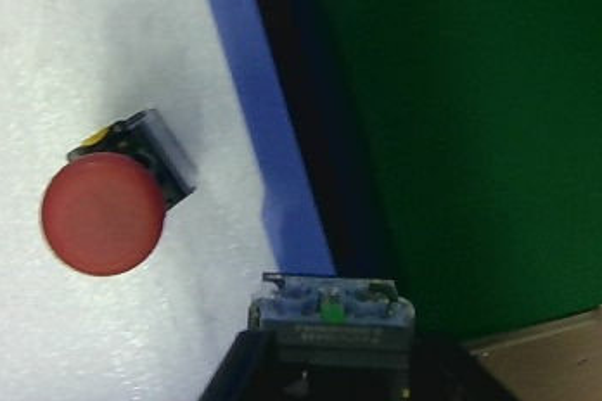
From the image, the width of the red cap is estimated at 36mm.
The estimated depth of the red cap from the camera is 235mm.
